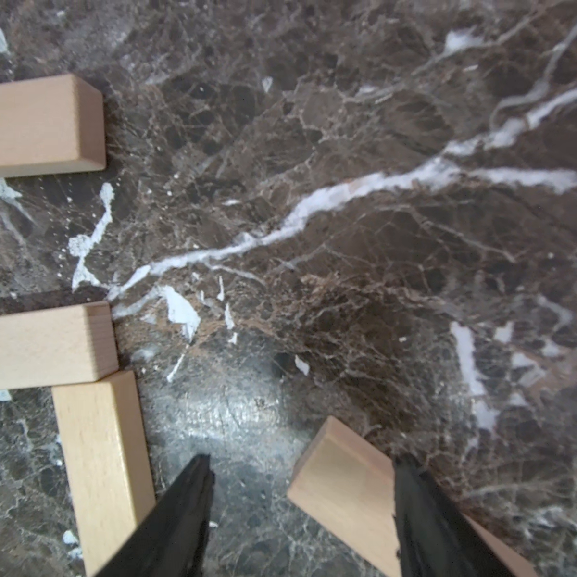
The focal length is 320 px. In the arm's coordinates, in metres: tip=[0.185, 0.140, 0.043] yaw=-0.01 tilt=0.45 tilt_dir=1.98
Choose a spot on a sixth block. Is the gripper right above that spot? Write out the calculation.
Sixth block: at (348, 480)
Where the gripper would land: (316, 432)
Gap right in the image ≈ 0.012 m
Gap up in the image ≈ -0.013 m
Image right, in the arm's axes = (cos(yaw), sin(yaw)) = (cos(-0.01), sin(-0.01)) = (1.000, -0.010)
Image up, in the arm's axes = (-sin(yaw), cos(yaw)) = (0.010, 1.000)
Move = gap right · image right + gap up · image up = 0.012 · (1.000, -0.010) + (-0.013) · (0.010, 1.000) = (0.012, -0.013) m
Goal = tip + move = (0.185, 0.140) + (0.012, -0.013) = (0.197, 0.127) m
Length of the move = √(0.012² + (-0.013)²) = 0.018 m
Lined up (within 0.02 m)? 0.018 < 0.02, so yes
